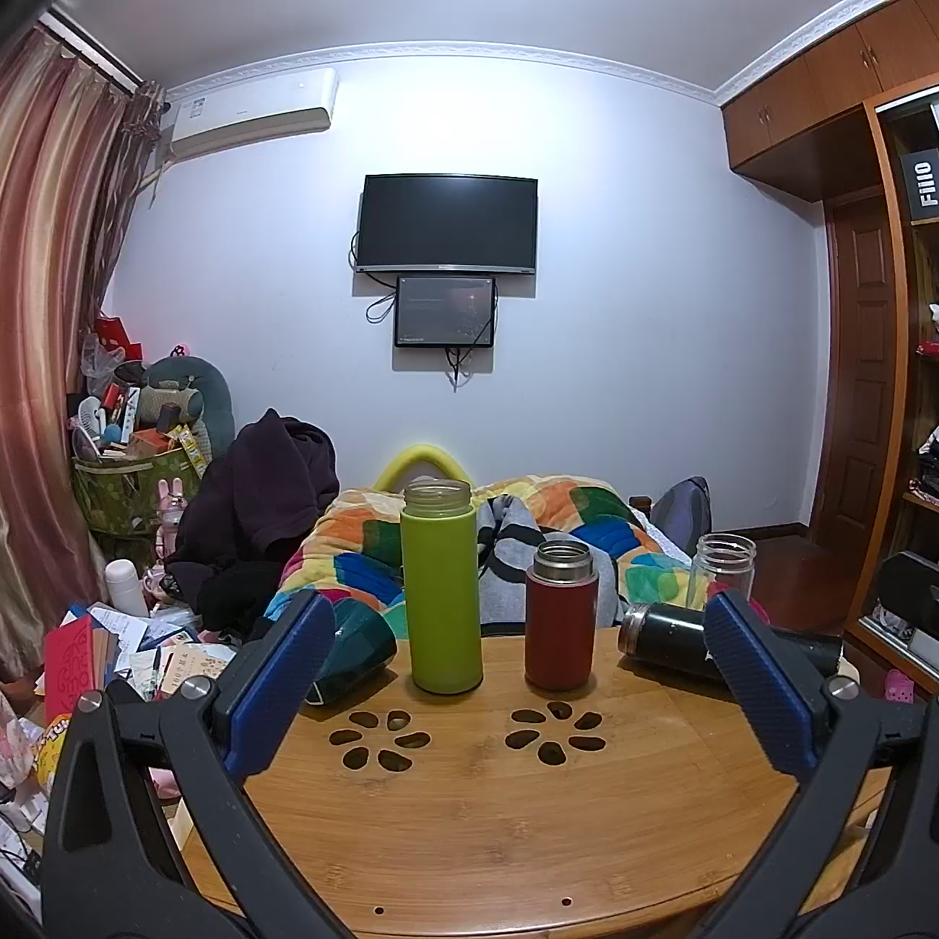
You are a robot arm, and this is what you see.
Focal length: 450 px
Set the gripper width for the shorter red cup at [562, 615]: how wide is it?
About 6.0 centimeters.

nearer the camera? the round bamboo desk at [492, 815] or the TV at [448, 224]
The round bamboo desk.

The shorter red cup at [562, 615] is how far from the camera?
About 34.0 centimeters.

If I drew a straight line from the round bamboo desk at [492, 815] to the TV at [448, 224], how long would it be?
About 188.1 centimeters.

